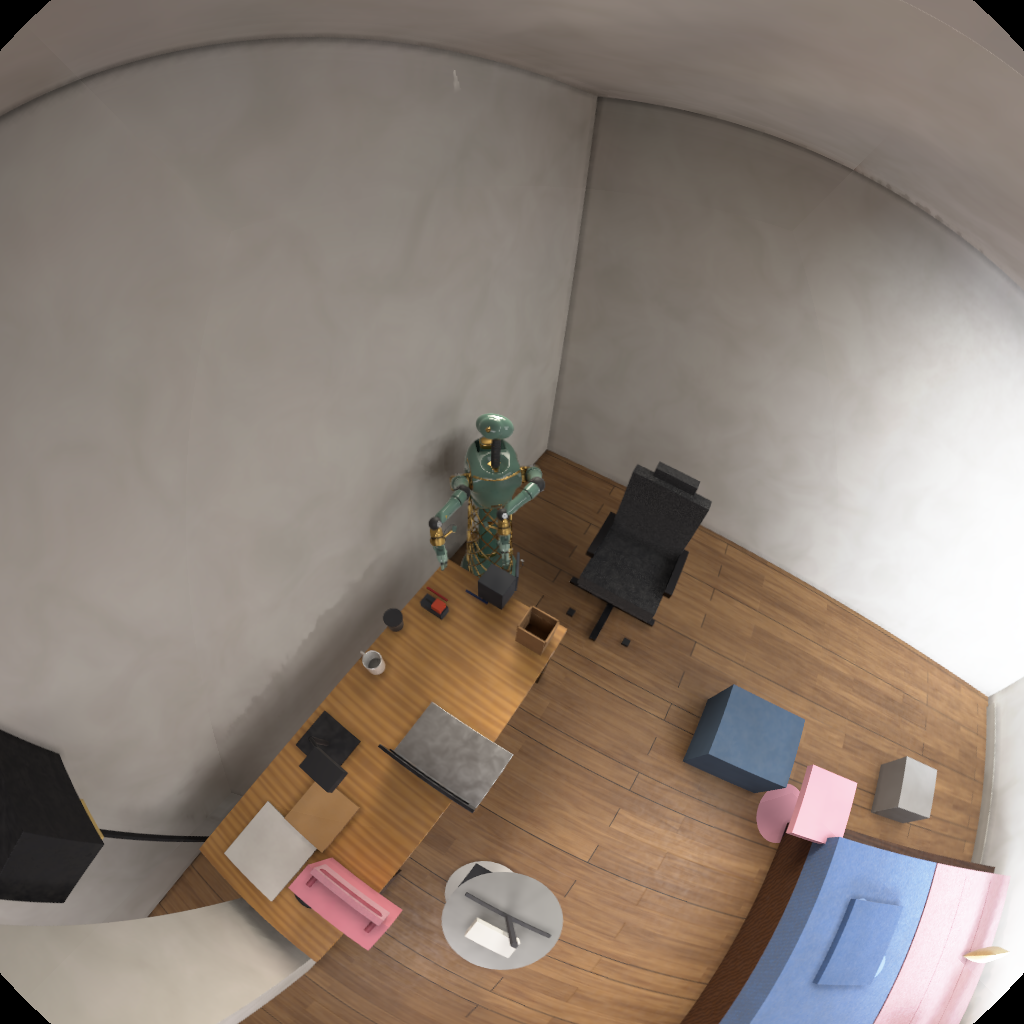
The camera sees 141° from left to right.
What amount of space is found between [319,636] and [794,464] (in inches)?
128.44

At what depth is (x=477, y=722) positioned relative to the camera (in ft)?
5.333

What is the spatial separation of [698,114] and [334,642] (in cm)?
363.8

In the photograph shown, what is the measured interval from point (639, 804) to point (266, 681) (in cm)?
220.4

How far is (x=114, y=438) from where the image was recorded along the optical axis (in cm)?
69.5

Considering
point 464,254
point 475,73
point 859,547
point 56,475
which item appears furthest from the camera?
point 859,547

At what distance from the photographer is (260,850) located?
3.636 ft

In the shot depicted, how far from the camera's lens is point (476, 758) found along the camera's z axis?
1511 mm

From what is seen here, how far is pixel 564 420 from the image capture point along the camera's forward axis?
3.524 metres

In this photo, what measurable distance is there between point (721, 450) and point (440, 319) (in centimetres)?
225.1

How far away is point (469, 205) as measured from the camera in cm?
140.1

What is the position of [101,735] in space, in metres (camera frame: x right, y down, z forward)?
(-1.491, 0.812, 0.811)

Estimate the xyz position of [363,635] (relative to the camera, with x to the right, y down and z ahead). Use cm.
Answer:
(-91.5, 76.1, 237.4)

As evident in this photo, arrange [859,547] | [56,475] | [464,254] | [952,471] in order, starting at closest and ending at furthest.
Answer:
[56,475]
[464,254]
[952,471]
[859,547]

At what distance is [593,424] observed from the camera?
3378 mm

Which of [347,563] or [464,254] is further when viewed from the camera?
[347,563]

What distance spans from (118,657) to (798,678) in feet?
12.958

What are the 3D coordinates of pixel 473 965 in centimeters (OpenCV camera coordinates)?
(-21.4, 252.0, 130.2)

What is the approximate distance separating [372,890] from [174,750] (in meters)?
1.040

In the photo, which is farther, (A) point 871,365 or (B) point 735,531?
(B) point 735,531

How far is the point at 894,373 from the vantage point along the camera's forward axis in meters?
1.670

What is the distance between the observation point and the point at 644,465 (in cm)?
335.6

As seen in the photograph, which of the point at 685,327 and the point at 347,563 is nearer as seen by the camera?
the point at 347,563
